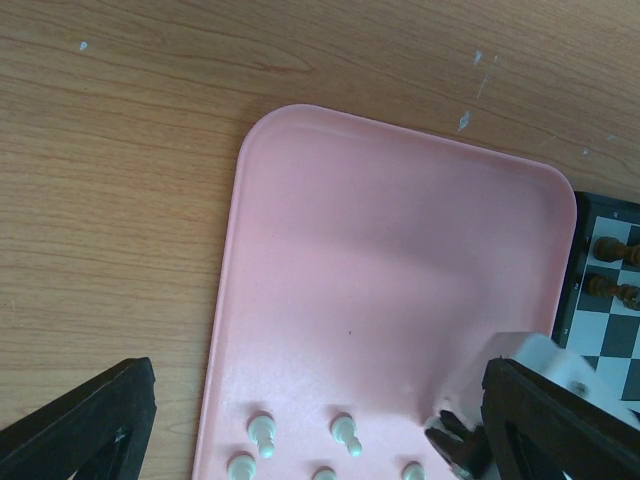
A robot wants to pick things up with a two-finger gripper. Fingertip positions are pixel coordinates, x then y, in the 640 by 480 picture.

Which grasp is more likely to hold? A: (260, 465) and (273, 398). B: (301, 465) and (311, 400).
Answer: A

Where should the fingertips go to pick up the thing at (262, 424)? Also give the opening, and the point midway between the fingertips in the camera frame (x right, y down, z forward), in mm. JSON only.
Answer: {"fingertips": [[231, 441], [290, 419]], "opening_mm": 34, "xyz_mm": [-30, 105, 216]}

